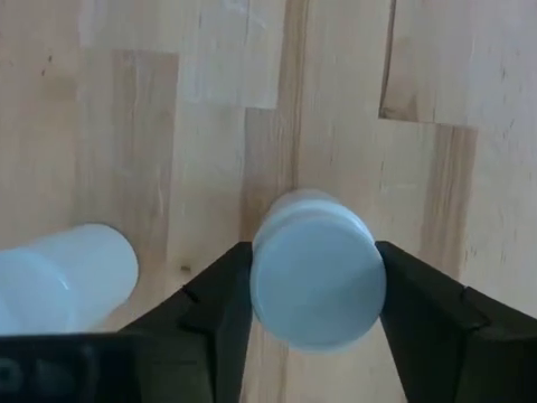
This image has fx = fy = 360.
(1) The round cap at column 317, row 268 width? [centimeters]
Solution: 3.3 cm
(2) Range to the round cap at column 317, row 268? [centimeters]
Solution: 9.0 cm
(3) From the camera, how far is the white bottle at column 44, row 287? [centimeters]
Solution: 10.7 cm
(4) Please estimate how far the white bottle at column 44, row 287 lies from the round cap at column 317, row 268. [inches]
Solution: 3.2 in
